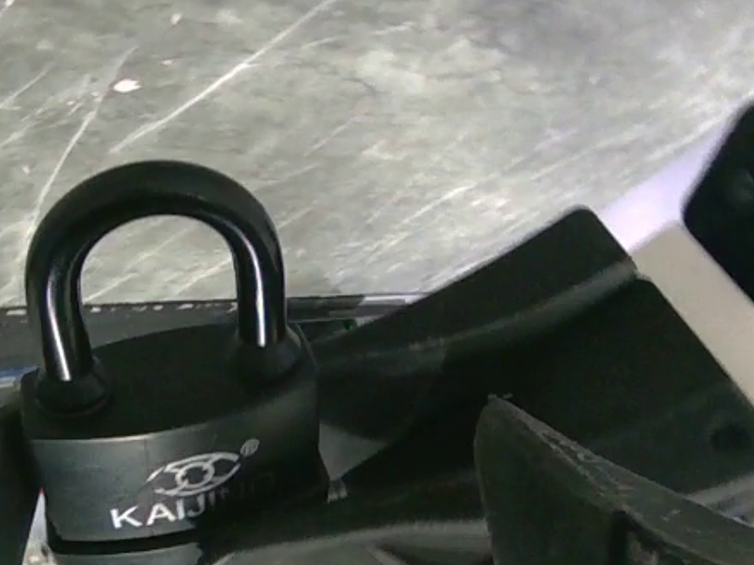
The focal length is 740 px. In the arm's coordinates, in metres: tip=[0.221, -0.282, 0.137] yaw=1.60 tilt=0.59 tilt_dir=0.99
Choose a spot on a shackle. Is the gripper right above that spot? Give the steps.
Shackle: at (136, 191)
Where the gripper would land: (263, 407)
Offset right in the image ≈ -0.005 m
Offset up in the image ≈ 0.052 m
Image right, in the arm's axes = (cos(yaw), sin(yaw)) = (cos(1.60), sin(1.60)) = (-0.029, 1.000)
Image up, in the arm's axes = (-sin(yaw), cos(yaw)) = (-1.000, -0.029)
Move = offset right × image right + offset up × image up = -0.005 × (-0.029, 1.000) + 0.052 × (-1.000, -0.029) = (-0.052, -0.007) m
New position = tip + move = (0.221, -0.282) + (-0.052, -0.007) = (0.169, -0.289) m
Length of the move = √((-0.052)² + (-0.007)²) = 0.052 m
Lined up (within 0.02 m)? 0.052 ≥ 0.02, so no
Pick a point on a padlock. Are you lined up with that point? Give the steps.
Padlock: at (170, 423)
Where the gripper would land: (263, 407)
Offset right in the image ≈ -0.016 m
Offset up in the image ≈ 0.021 m (measured parallel to the ground, though from here the point appears below the landing spot)
Image right, in the arm's axes = (cos(yaw), sin(yaw)) = (cos(1.60), sin(1.60)) = (-0.029, 1.000)
Image up, in the arm's axes = (-sin(yaw), cos(yaw)) = (-1.000, -0.029)
Move = offset right × image right + offset up × image up = -0.016 × (-0.029, 1.000) + 0.021 × (-1.000, -0.029) = (-0.021, -0.017) m
New position = tip + move = (0.221, -0.282) + (-0.021, -0.017) = (0.200, -0.299) m
Length of the move = √((-0.021)² + (-0.017)²) = 0.027 m
Lined up (within 0.02 m)? 0.027 ≥ 0.02, so no
